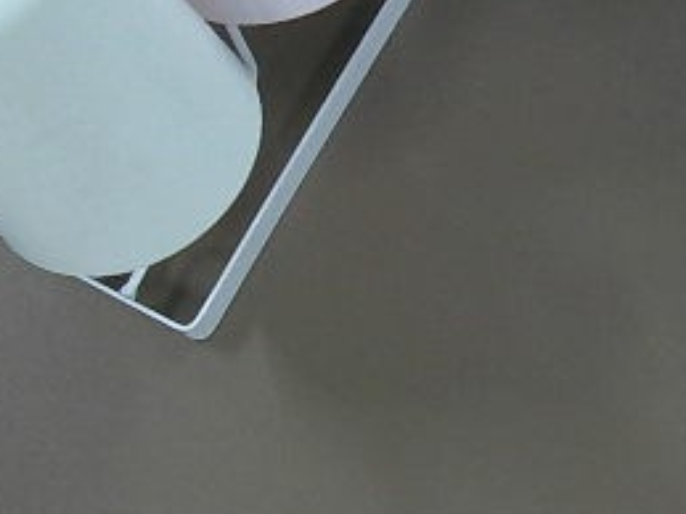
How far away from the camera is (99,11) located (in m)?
0.273

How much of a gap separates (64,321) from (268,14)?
0.455 ft

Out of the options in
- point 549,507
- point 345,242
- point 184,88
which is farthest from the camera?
point 345,242

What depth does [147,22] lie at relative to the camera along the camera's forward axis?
28.5cm

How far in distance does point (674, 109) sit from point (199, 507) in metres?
0.195

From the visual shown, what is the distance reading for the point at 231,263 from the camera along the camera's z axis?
40.2 centimetres

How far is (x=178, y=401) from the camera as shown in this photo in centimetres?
39.8

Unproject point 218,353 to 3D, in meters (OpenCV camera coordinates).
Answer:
(-0.039, 0.031, 0.400)

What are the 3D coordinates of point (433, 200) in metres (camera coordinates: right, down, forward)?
(0.029, -0.018, 0.399)

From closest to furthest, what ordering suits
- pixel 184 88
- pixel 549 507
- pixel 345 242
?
1. pixel 184 88
2. pixel 549 507
3. pixel 345 242

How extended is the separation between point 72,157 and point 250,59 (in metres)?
0.131

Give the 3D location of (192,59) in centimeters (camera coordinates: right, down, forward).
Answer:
(-3.4, -4.5, 29.9)

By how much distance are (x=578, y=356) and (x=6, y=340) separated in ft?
0.603

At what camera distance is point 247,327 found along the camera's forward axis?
40.0 cm

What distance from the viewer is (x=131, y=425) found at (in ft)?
1.310

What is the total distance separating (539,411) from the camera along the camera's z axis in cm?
37.3

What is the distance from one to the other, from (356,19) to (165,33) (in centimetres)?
14.0

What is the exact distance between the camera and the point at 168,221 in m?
0.309

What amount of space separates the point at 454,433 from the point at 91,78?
161 millimetres

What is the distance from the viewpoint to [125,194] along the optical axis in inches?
11.76

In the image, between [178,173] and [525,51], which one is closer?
[178,173]

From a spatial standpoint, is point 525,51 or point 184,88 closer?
point 184,88
